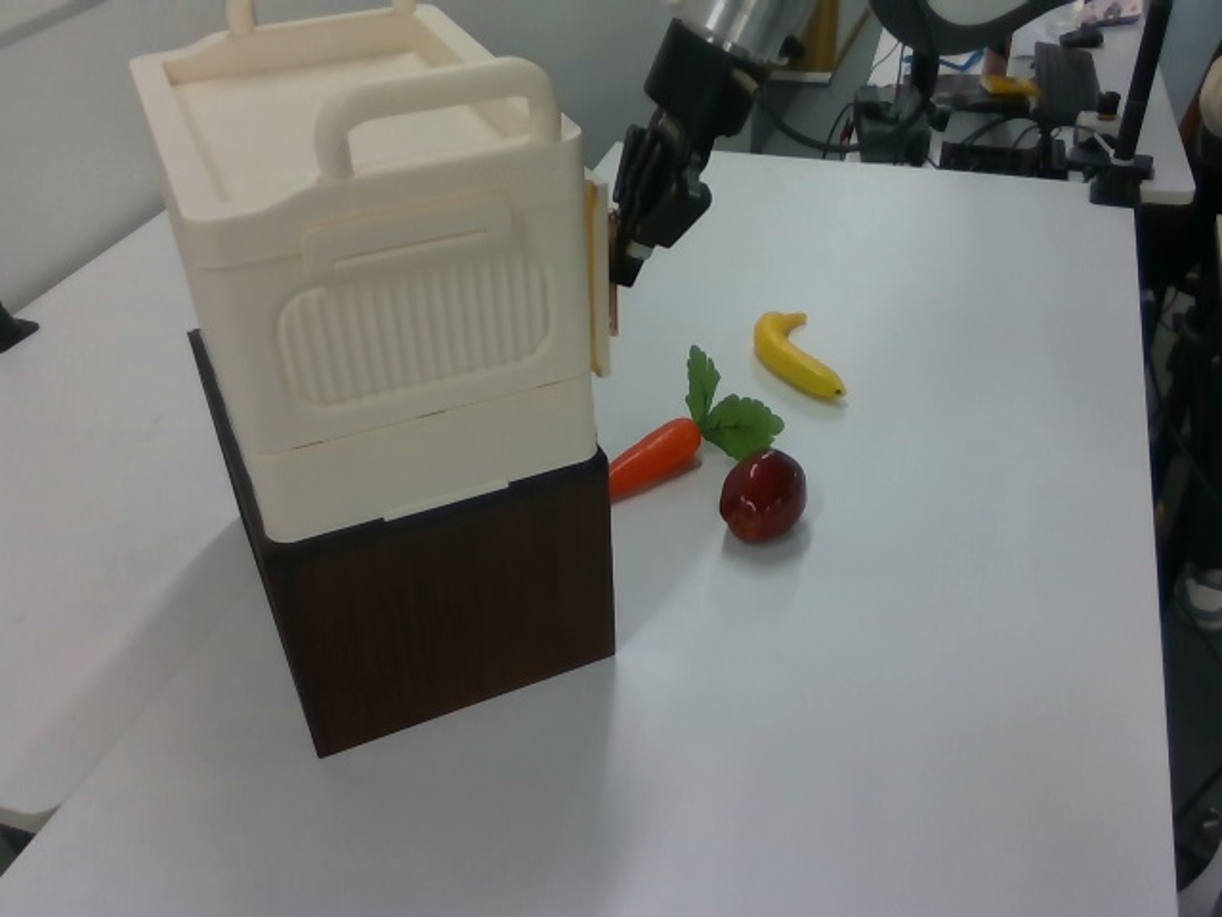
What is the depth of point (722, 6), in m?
0.728
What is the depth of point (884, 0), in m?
0.665
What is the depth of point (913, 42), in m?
0.678
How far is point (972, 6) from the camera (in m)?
0.646
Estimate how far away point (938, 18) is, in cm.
65.3
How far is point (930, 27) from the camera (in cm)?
66.0
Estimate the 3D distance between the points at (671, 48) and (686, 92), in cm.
3.2
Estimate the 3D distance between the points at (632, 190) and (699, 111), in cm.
8.8
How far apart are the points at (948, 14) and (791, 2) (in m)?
0.115
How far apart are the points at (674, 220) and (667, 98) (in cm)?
7.9
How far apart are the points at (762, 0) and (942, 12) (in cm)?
12.2
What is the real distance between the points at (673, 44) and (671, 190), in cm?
9.3
